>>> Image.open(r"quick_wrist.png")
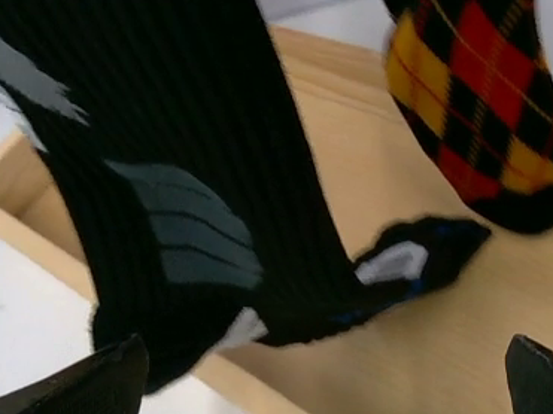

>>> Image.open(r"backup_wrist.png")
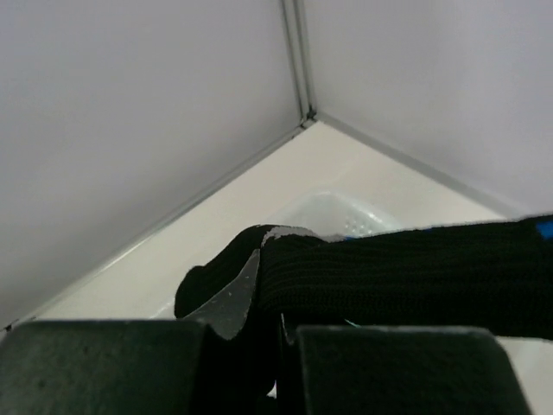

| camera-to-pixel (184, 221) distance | 53 cm. |
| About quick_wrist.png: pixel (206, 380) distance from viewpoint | 30 cm. |
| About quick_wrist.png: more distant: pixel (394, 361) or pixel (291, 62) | Pixel (291, 62). |
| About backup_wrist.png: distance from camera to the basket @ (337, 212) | 40 cm. |
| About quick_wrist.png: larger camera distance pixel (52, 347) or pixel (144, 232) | Pixel (52, 347). |
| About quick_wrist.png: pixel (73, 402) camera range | 11 cm. |
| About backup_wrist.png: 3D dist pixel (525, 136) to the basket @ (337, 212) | 24 cm. |
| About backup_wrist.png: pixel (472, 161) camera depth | 48 cm. |
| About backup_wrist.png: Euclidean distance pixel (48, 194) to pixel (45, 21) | 23 cm. |
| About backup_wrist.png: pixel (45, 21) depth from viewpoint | 39 cm. |
